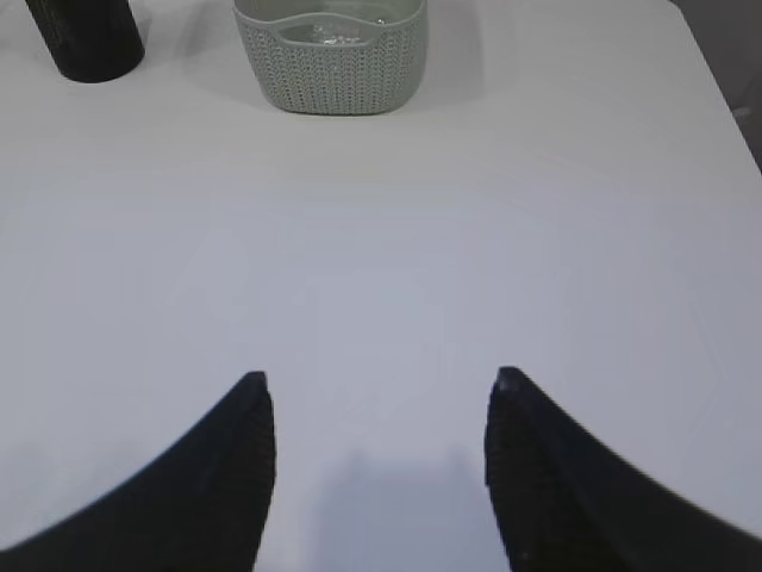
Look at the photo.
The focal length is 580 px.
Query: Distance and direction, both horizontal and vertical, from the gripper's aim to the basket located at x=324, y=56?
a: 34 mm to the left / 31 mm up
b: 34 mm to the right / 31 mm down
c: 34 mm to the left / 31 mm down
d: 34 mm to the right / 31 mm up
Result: a
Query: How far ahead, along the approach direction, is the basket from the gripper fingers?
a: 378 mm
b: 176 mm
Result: a
